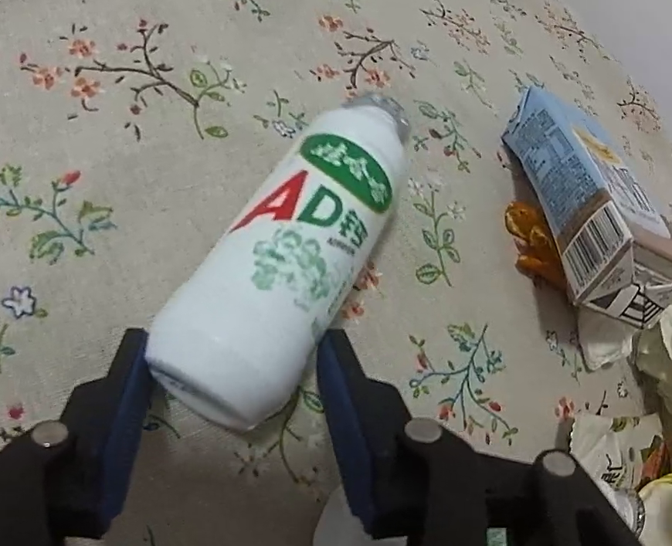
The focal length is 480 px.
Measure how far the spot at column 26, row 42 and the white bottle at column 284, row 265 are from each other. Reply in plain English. My estimate is 129 millimeters.
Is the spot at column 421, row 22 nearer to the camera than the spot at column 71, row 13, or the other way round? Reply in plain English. the spot at column 71, row 13
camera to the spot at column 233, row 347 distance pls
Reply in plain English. It's about 101 millimeters away.
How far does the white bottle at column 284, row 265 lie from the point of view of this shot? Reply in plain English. That's 114 millimeters.
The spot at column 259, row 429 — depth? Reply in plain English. That's 126 millimeters.
